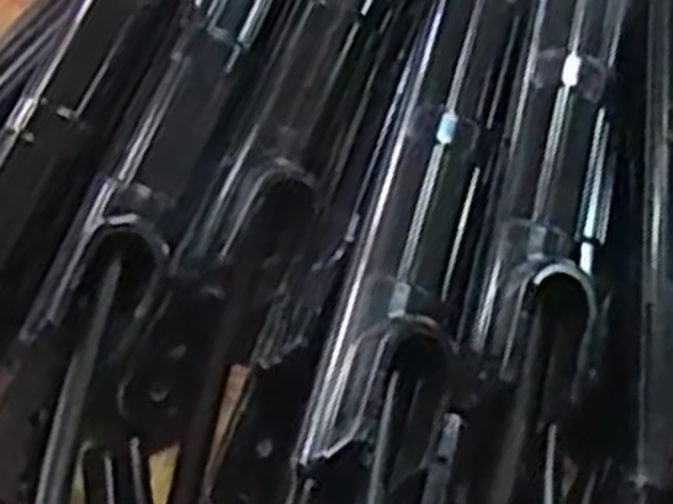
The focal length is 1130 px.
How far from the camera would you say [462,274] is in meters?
0.303

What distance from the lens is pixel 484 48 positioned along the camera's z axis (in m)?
0.324

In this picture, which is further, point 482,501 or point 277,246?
point 277,246

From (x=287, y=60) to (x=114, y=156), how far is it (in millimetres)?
59

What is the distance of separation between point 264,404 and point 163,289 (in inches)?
1.70

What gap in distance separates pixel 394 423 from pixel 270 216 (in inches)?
2.91

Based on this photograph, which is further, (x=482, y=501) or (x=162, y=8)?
(x=162, y=8)

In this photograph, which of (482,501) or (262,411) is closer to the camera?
(482,501)

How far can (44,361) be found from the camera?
1.062ft

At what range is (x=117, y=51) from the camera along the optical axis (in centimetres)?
33.5

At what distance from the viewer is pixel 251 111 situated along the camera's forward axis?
1.096 ft

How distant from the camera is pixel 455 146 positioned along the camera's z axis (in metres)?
0.315

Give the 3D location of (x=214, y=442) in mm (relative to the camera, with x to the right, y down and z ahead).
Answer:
(-35, 55, 331)

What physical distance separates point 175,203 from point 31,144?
1.82 inches

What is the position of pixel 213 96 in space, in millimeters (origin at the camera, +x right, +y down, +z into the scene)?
(-37, -46, 335)

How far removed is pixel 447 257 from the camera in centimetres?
30.4

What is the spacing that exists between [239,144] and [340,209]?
35 millimetres

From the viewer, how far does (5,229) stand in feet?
1.070

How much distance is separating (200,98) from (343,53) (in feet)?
0.149

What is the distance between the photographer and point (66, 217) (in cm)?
32.7

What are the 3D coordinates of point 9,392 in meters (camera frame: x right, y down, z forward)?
(-0.092, 0.040, 0.321)
